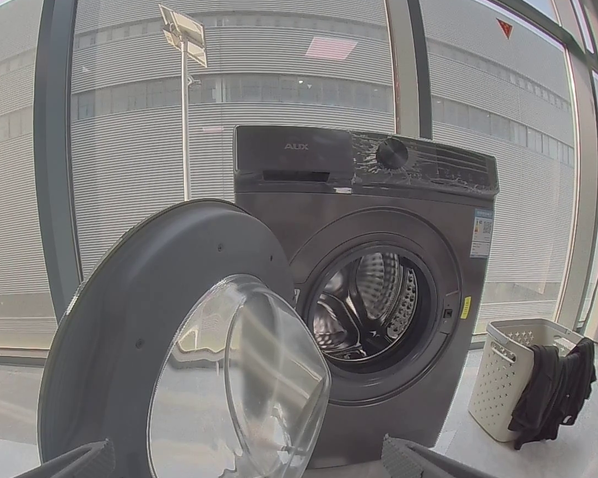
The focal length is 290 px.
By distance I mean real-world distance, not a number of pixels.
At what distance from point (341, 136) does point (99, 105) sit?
106.8 cm

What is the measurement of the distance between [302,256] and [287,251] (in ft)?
0.100

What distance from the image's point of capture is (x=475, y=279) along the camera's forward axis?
2.096 feet

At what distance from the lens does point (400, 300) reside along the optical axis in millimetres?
759

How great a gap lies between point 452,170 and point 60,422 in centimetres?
71.5

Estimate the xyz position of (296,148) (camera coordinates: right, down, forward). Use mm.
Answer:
(-2, -162, 515)

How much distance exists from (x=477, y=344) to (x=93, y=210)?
2031 mm

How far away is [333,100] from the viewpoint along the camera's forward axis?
119.3 cm

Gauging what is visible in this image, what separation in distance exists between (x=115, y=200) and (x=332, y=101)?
0.990 m

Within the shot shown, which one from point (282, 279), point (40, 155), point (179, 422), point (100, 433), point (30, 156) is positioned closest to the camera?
point (100, 433)

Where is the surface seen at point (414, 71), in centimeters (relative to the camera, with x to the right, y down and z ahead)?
(48.4, -69.3, 111.0)

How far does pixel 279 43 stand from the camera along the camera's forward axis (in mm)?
1119

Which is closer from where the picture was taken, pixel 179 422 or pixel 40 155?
pixel 179 422

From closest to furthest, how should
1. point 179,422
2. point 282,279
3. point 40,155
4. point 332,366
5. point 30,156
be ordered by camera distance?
point 179,422 → point 282,279 → point 332,366 → point 40,155 → point 30,156

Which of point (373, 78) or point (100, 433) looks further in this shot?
point (373, 78)

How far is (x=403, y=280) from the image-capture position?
2.368ft

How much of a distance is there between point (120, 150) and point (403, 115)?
1180 millimetres

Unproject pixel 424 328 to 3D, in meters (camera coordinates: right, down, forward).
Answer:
(0.300, 0.195, 0.636)

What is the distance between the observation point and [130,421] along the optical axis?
0.165 m

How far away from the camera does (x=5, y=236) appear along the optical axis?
2.988ft

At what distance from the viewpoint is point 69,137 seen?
968mm

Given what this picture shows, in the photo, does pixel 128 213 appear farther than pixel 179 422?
Yes

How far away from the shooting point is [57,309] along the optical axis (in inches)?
34.67
